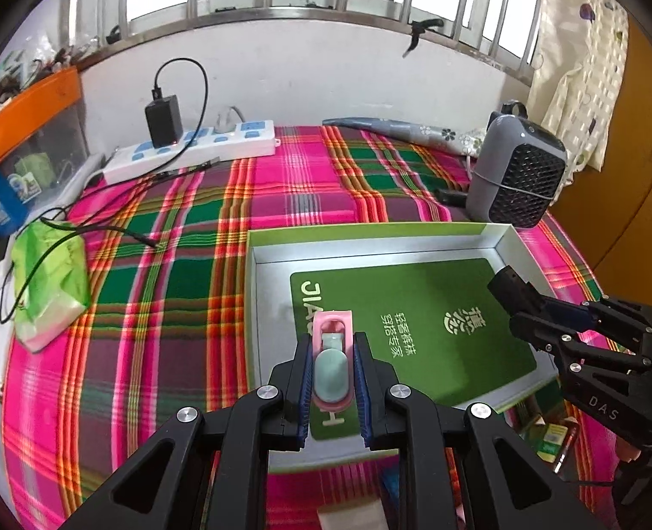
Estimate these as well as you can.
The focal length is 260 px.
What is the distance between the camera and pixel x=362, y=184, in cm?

Approximately 28.7 cm.

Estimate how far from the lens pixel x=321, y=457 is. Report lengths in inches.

4.6 in or so.

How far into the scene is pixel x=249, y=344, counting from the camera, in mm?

Its depth is about 127 mm.

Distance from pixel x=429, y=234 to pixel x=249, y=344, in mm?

Roughly 159 mm in a straight line.

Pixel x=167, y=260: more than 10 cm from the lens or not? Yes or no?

yes

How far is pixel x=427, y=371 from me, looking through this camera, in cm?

It's roughly 15.2 cm from the lens.

